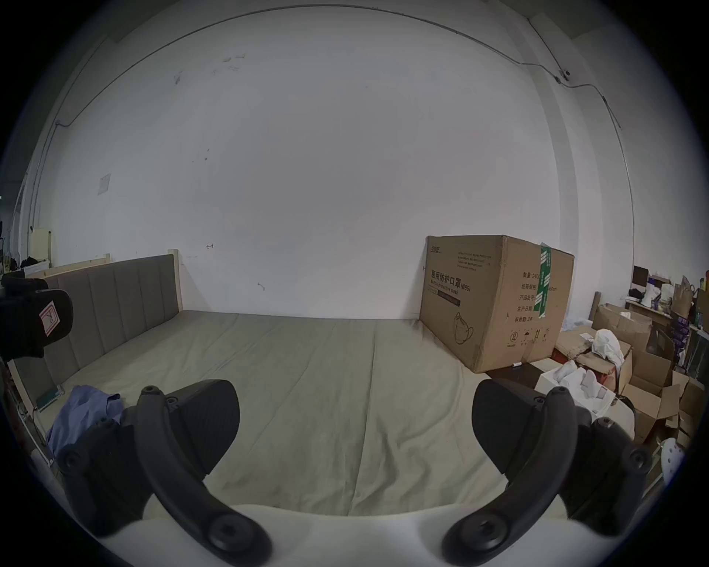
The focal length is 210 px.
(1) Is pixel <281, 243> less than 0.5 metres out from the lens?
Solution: no
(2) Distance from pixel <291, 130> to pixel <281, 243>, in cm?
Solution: about 66.1 centimetres
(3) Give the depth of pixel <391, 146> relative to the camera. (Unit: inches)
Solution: about 40.0 inches
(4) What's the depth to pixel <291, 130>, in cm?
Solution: about 94.8 centimetres
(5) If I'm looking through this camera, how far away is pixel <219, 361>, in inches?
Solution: about 23.9 inches
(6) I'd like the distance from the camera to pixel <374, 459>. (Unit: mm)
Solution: about 326 millimetres
